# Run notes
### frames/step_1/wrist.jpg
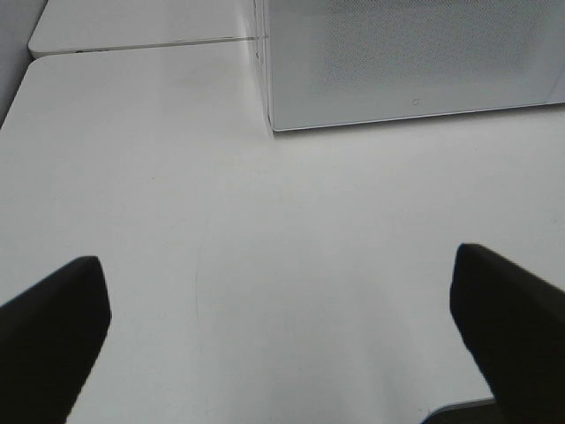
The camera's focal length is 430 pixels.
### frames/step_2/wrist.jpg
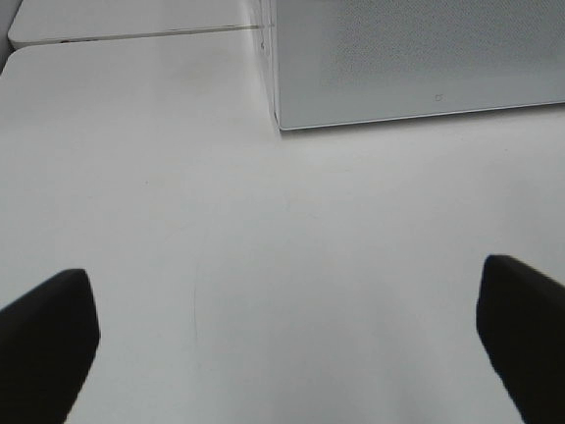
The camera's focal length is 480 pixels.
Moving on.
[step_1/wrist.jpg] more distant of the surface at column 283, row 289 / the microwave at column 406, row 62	microwave at column 406, row 62
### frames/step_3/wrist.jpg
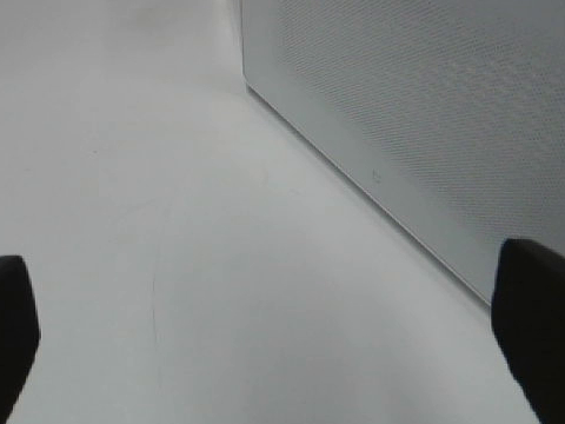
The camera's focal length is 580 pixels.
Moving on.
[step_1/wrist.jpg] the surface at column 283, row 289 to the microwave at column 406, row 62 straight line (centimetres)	28.0
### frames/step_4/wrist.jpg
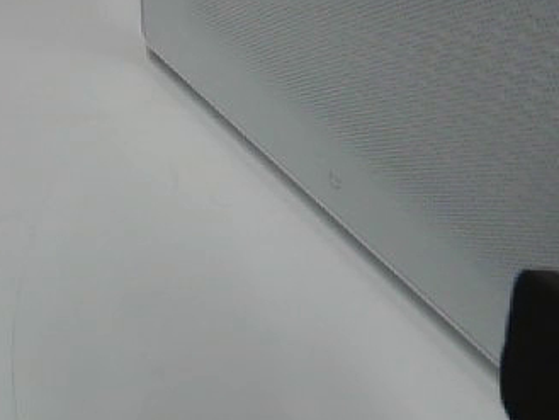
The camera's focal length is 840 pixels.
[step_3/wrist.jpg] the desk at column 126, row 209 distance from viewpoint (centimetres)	45.5
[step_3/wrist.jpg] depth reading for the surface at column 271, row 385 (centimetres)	36.8
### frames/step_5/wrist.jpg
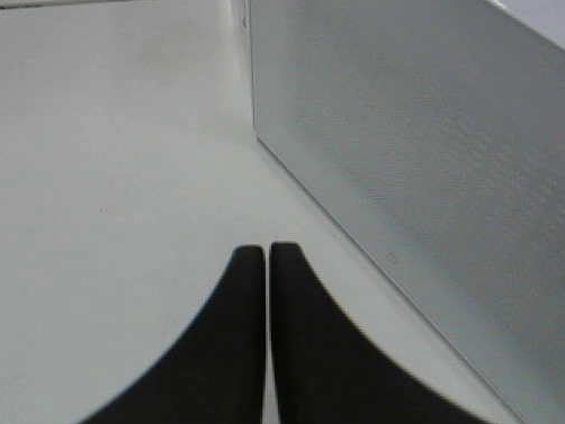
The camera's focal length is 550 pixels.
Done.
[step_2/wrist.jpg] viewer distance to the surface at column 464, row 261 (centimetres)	42.4
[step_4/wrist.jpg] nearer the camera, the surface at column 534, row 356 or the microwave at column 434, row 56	surface at column 534, row 356
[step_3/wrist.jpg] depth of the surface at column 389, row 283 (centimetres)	41.3
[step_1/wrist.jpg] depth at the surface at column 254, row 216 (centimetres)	45.9
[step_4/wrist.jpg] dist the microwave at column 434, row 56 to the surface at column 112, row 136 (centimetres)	22.2
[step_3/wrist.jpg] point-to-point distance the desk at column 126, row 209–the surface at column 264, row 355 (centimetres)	16.4
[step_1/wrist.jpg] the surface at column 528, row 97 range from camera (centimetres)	54.0
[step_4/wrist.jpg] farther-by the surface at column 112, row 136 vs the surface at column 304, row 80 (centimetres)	7.7
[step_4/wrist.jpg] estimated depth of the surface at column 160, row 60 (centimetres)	53.9
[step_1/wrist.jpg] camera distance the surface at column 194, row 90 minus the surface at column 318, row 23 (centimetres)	18.3
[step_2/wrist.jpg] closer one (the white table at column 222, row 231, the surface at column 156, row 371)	surface at column 156, row 371
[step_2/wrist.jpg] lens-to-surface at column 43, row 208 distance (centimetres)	48.4
